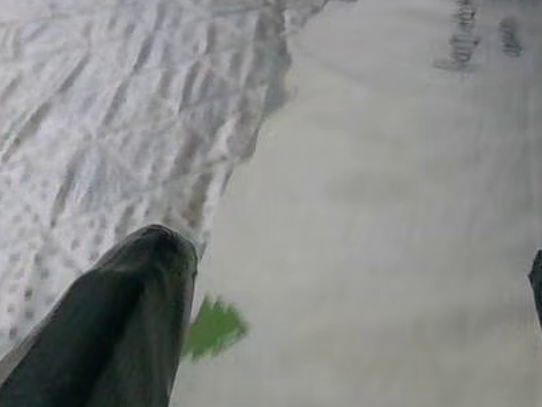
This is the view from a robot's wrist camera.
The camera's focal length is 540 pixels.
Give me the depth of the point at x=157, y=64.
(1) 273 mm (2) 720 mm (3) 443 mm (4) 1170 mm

2

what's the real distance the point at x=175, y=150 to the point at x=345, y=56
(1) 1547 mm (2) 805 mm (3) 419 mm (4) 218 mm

4

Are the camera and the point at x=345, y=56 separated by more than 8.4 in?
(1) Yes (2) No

1

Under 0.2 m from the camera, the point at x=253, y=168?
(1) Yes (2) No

2

